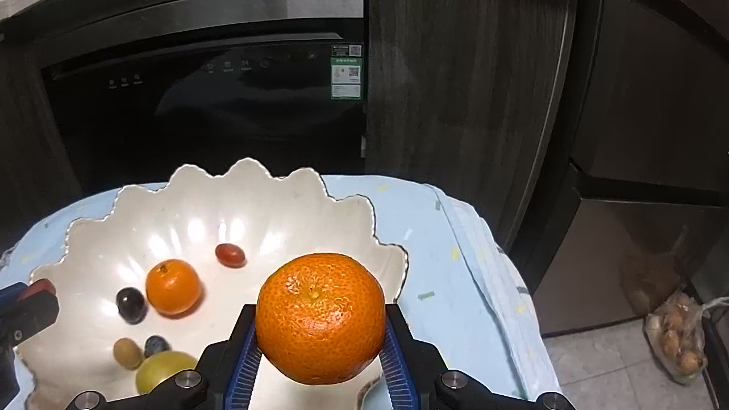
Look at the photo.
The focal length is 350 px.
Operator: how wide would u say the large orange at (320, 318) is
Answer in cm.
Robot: 4.0 cm
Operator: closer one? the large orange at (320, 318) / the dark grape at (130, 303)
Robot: the large orange
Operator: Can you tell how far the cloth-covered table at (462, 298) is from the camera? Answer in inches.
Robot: 10.4 in
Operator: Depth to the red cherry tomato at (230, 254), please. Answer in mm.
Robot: 293 mm
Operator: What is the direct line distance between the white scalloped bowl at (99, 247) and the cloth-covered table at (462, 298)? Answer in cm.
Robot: 31.8 cm
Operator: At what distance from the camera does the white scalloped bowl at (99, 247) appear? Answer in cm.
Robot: 26.9 cm
